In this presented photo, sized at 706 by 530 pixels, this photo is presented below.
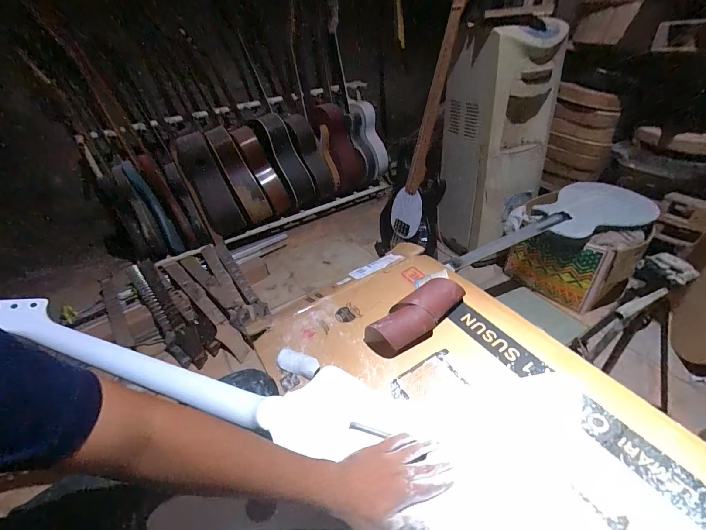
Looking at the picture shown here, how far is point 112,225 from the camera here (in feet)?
5.444

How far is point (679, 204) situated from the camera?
111.9 cm

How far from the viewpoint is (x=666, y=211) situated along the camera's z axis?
113.1 cm

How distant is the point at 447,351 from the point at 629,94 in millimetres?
1221

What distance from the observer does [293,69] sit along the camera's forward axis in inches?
64.54

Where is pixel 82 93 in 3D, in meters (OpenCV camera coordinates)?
(-1.118, -0.707, 1.383)

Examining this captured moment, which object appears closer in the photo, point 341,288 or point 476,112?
point 341,288

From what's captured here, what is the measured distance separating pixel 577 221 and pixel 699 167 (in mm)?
427

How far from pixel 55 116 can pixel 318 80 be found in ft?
4.297

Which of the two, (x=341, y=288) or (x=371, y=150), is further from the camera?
(x=371, y=150)

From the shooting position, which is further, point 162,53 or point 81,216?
point 81,216

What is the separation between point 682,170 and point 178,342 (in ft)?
6.297

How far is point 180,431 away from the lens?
0.336 metres

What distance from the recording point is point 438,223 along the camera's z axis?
1482mm

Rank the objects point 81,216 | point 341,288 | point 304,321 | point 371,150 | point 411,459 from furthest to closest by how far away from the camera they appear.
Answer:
point 371,150
point 81,216
point 341,288
point 304,321
point 411,459

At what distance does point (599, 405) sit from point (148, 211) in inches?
72.46

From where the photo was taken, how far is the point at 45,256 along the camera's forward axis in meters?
1.590

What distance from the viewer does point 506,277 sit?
1475 mm

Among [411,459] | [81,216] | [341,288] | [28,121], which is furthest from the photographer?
[81,216]

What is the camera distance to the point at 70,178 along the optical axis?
5.062ft

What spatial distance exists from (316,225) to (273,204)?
0.921 ft

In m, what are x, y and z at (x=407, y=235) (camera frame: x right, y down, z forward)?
(0.226, -0.120, 1.385)

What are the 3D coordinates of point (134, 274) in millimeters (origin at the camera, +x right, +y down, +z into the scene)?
(-1007, 43, 1541)
